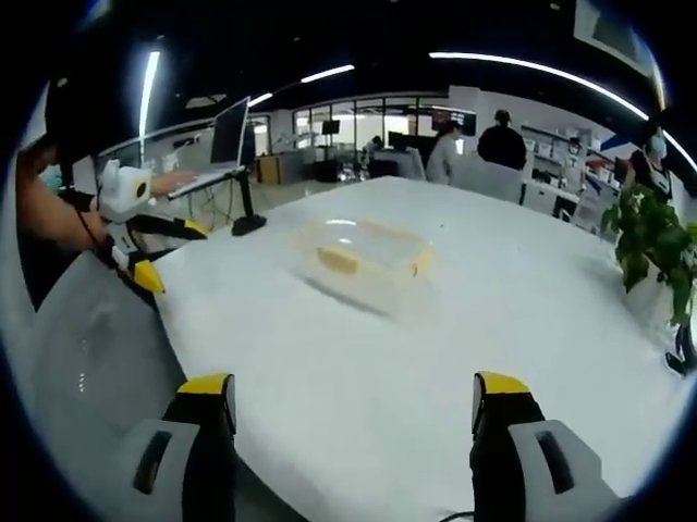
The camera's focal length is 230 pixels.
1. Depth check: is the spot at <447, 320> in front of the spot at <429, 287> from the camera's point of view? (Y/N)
Y
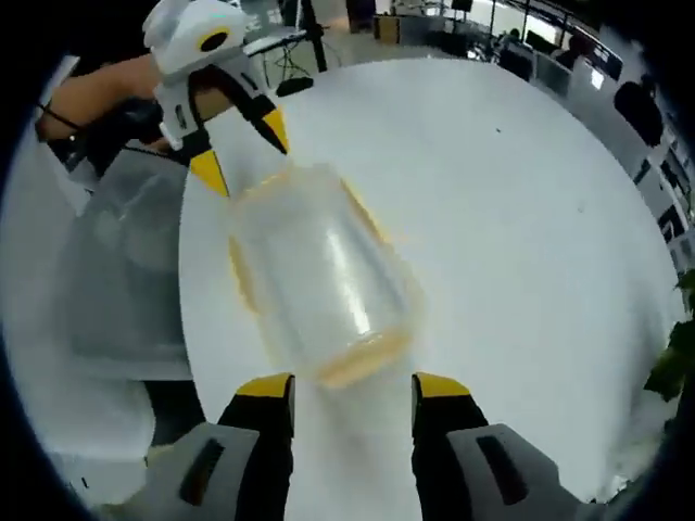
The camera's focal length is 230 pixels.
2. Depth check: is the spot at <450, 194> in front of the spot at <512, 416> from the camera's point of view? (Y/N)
N
